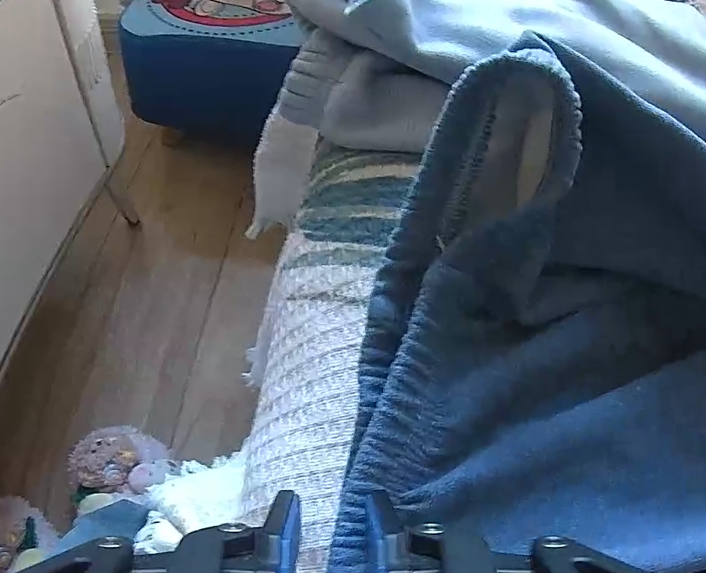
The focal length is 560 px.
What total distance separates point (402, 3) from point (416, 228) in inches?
4.71

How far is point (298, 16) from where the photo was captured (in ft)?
0.95

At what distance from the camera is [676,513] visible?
167mm

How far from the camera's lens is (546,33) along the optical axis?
25.2 centimetres

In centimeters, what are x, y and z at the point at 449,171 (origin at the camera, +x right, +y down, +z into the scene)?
(3.3, -4.0, 18.6)

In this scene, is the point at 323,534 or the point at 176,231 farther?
the point at 176,231

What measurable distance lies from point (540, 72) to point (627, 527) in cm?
15.6

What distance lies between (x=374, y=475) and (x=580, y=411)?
0.261ft

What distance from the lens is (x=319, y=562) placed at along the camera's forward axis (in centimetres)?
18.3

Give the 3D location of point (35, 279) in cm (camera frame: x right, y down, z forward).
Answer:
(-25.7, -1.4, 40.5)

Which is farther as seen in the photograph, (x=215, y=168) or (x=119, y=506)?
(x=215, y=168)

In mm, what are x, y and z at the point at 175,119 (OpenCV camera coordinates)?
(-221, -219, 668)

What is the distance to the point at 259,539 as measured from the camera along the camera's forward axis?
9.7 centimetres

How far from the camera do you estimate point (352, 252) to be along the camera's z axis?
9.95 inches

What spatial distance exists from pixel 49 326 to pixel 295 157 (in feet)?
1.26

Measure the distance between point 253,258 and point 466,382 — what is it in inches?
20.54

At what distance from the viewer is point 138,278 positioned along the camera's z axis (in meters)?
0.65

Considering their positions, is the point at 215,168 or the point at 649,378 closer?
the point at 649,378

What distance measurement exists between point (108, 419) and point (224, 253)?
245mm

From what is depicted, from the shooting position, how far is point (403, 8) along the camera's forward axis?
236 millimetres

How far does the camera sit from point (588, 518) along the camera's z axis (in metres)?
0.17

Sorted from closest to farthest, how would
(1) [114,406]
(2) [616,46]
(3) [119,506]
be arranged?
(2) [616,46] → (3) [119,506] → (1) [114,406]

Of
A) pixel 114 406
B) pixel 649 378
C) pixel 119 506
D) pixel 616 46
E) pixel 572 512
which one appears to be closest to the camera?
pixel 572 512
